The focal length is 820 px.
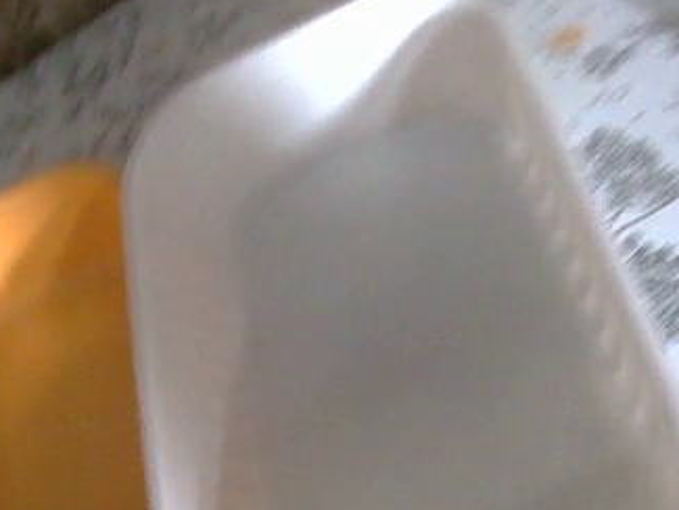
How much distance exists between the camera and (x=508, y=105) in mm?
332

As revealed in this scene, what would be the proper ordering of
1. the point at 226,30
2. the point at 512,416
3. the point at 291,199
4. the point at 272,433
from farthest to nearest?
the point at 226,30
the point at 291,199
the point at 272,433
the point at 512,416

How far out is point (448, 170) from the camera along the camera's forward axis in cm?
34.8

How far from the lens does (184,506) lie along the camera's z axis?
0.264 meters

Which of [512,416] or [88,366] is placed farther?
[88,366]

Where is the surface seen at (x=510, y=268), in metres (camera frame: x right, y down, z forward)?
(0.066, 0.005, 0.316)

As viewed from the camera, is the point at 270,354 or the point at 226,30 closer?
the point at 270,354

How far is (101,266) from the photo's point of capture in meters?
0.399

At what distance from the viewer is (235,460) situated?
12.10 inches

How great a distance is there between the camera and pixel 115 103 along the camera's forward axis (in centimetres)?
46.7

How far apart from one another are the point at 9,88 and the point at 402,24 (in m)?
0.298

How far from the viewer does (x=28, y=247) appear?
39.2 centimetres

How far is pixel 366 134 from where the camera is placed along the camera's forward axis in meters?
0.371

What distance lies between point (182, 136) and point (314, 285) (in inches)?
3.27

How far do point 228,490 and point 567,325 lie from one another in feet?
0.452

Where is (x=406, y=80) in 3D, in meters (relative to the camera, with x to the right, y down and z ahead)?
(0.029, -0.074, 0.354)

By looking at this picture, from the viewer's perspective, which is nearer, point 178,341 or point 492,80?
point 178,341

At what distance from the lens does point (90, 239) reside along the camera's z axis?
1.273 feet

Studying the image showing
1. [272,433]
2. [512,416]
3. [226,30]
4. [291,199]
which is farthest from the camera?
[226,30]

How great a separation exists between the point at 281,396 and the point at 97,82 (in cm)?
24.8

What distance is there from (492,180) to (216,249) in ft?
0.406

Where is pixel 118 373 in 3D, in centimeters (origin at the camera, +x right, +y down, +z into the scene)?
(-10.2, 5.5, 37.5)
